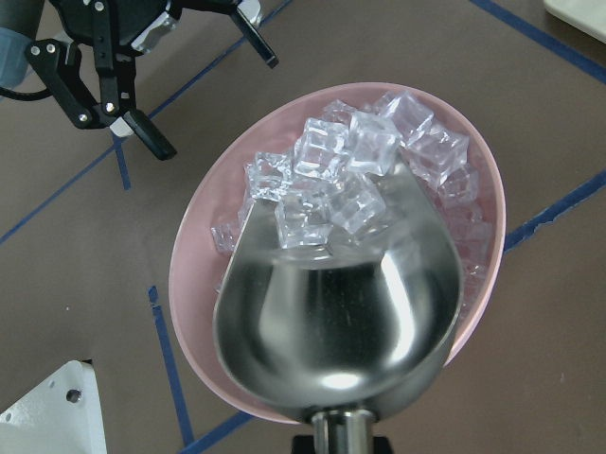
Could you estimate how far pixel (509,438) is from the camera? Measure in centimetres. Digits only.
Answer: 24.0
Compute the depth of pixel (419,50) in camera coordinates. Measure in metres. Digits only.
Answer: 0.394
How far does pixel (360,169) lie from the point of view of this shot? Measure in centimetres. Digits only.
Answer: 22.2
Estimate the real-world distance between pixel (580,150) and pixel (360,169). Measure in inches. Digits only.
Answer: 6.7
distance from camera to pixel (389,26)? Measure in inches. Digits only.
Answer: 16.8
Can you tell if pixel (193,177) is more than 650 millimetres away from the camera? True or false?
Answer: False
